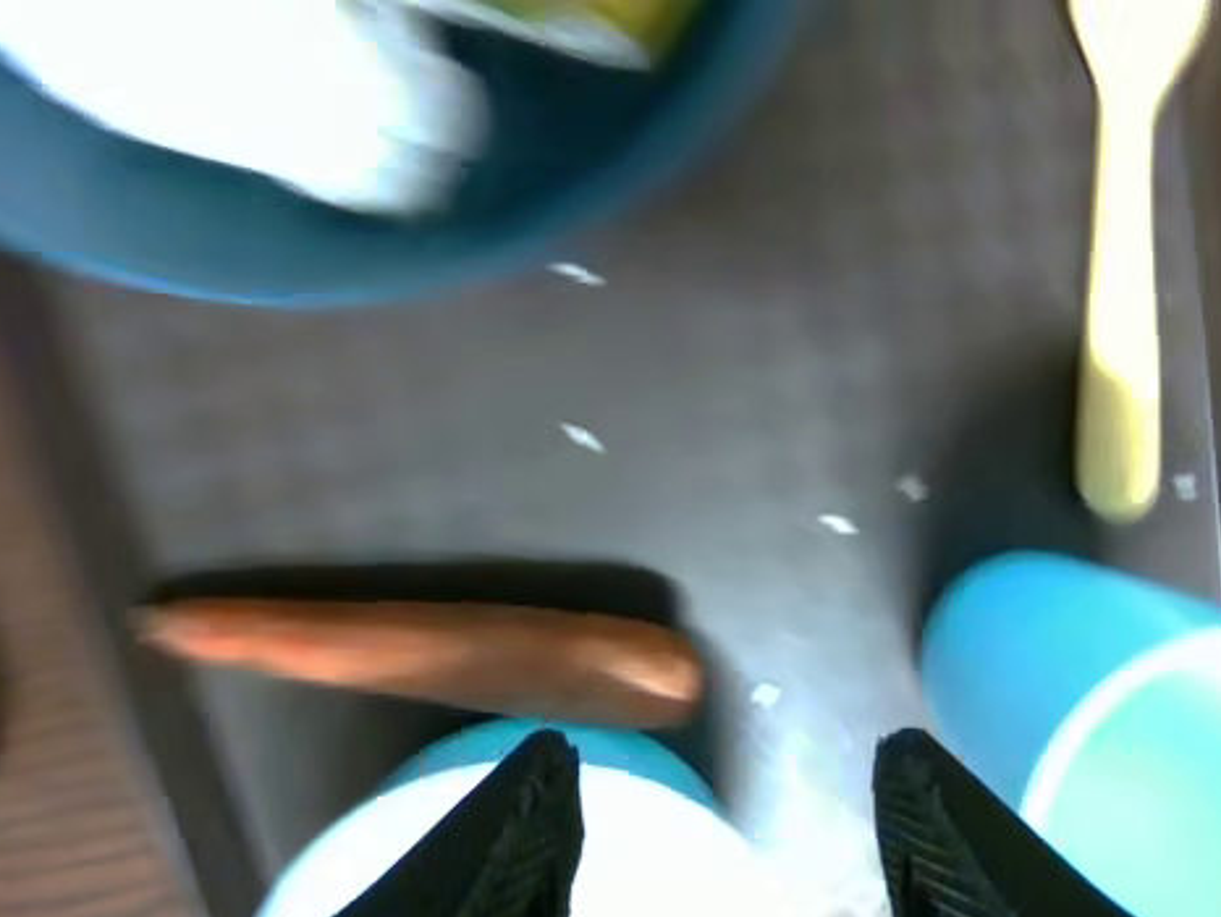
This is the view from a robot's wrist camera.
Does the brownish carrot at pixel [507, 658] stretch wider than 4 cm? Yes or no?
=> No
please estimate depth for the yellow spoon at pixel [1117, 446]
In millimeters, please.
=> 220
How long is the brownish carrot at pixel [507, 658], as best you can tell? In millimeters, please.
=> 130
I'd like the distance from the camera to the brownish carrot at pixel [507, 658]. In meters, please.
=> 0.195
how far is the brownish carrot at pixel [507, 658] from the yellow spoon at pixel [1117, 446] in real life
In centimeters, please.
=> 16.2
